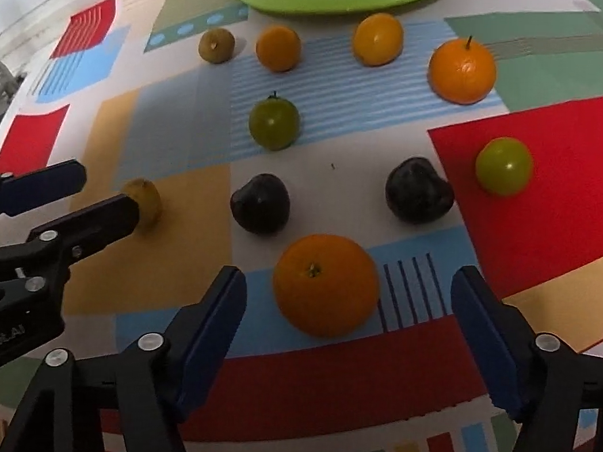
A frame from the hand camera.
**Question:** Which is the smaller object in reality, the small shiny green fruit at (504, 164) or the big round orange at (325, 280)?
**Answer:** small shiny green fruit

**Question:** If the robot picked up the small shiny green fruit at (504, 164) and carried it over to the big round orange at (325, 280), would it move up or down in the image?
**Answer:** down

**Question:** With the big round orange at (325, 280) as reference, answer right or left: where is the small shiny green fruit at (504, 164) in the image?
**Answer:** right

